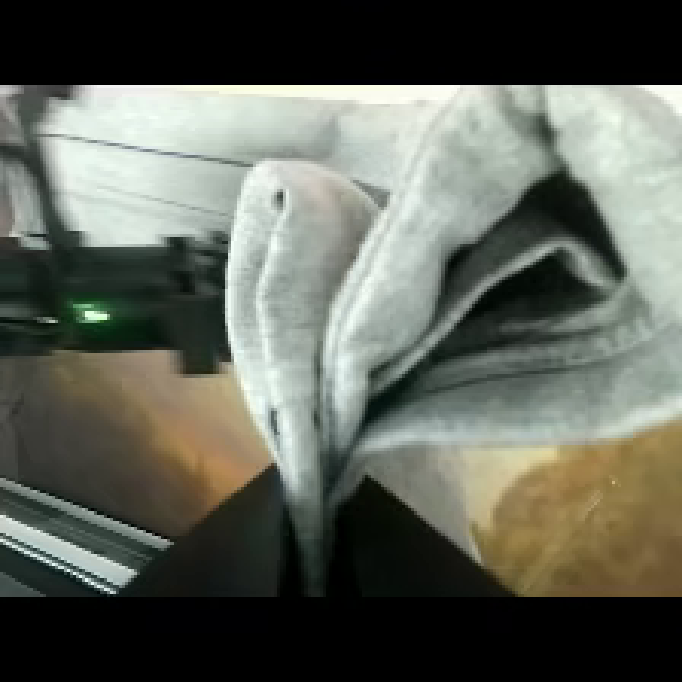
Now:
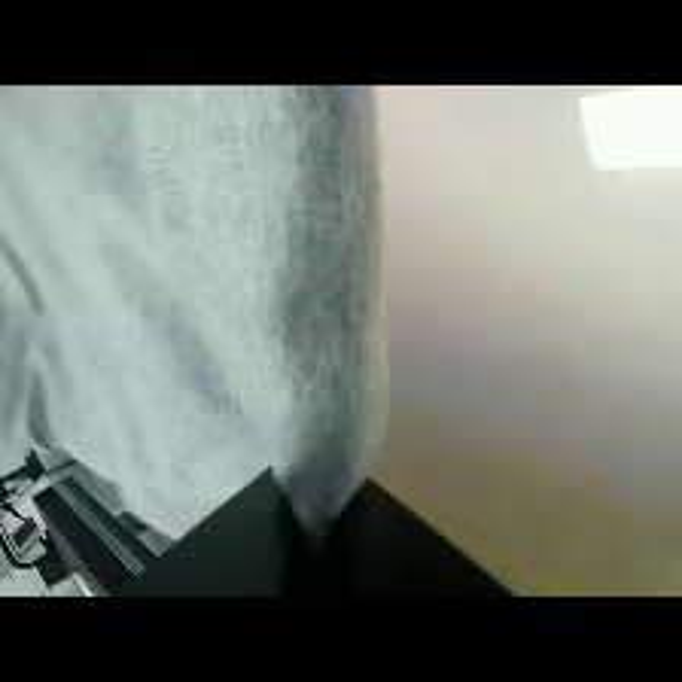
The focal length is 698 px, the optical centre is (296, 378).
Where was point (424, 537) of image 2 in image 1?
on the gripper
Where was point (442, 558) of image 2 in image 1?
on the gripper
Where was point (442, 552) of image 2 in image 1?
on the gripper
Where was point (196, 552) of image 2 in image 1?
on the gripper
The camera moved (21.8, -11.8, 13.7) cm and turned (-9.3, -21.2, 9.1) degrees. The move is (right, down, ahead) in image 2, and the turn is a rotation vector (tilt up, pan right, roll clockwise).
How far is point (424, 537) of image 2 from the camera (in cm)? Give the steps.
In image 1: it moves with the camera, so can't triangulate
Depth ≈ 14.0 cm
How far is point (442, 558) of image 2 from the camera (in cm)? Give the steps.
In image 1: it moves with the camera, so can't triangulate
Depth ≈ 13.0 cm
